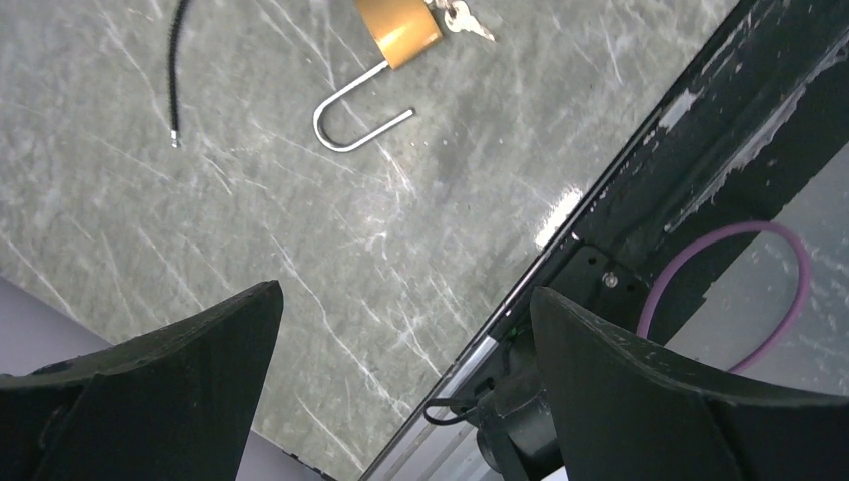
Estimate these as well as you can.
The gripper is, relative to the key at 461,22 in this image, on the left.
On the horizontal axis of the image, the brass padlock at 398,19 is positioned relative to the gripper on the left.
